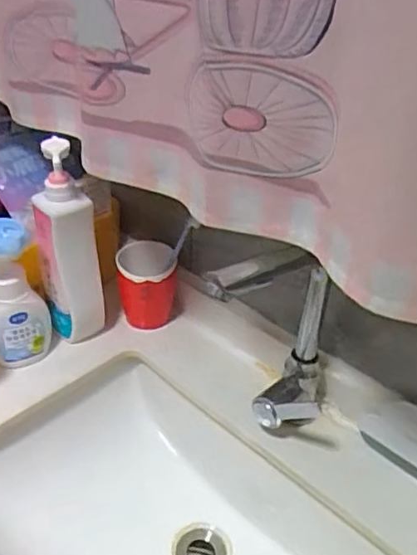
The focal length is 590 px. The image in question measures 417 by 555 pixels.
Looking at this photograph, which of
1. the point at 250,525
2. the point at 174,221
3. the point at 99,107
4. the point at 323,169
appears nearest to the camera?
the point at 323,169

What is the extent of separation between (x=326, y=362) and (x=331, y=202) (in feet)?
1.01

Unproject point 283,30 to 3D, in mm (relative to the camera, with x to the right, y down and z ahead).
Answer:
(50, -167, 408)

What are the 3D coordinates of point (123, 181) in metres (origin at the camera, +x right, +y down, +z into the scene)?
(-0.083, -0.094, 0.576)

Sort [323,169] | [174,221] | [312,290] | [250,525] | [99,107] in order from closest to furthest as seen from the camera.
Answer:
[323,169], [99,107], [312,290], [250,525], [174,221]

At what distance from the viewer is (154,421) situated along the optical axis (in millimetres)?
771

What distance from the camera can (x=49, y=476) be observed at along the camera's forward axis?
28.87 inches

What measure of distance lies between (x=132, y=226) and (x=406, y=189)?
57.2 cm

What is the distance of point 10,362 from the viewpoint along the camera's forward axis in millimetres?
732

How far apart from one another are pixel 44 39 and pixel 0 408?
423 millimetres

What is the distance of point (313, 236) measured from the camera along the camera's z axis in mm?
477

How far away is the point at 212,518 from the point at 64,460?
201 millimetres

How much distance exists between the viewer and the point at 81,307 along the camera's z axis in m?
0.76

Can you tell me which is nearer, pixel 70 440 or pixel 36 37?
pixel 36 37

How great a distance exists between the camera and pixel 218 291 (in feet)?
1.58

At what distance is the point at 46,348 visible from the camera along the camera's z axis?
29.99 inches

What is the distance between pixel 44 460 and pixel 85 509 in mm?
81

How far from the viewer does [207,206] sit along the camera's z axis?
516mm

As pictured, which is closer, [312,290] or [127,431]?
[312,290]

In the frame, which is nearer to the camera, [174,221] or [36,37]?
[36,37]

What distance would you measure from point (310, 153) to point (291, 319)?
33.1 centimetres

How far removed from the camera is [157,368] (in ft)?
2.62

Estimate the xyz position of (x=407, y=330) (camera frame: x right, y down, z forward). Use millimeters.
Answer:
(197, 53, 600)
